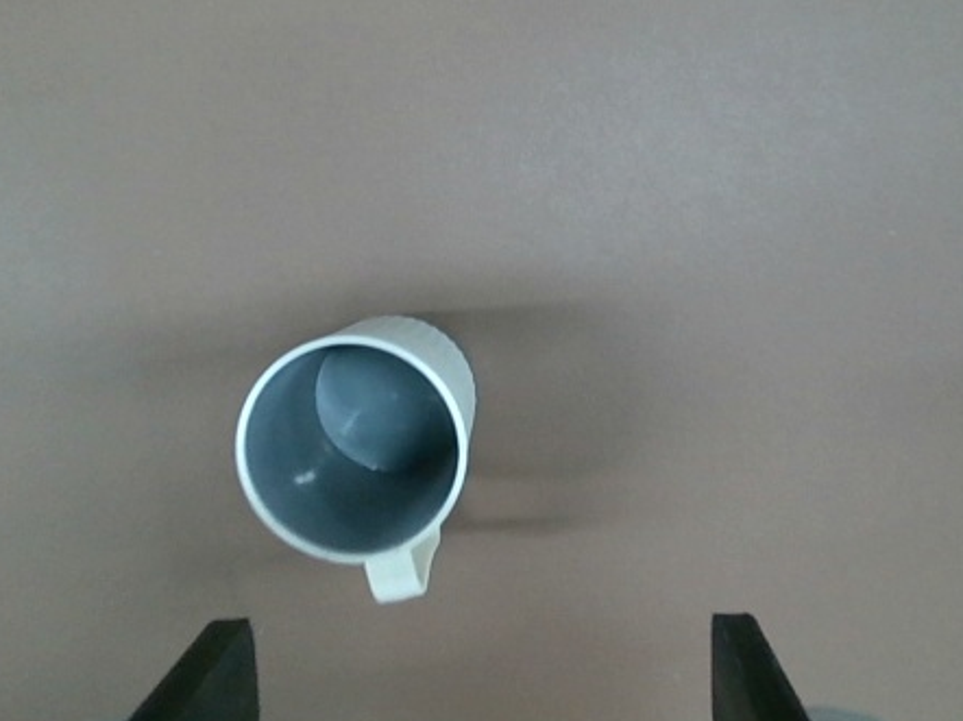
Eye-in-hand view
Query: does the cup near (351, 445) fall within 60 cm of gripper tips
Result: yep
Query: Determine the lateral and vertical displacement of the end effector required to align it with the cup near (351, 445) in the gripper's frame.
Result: 7.5 cm to the left, 2.2 cm down
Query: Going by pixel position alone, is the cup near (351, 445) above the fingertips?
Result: yep
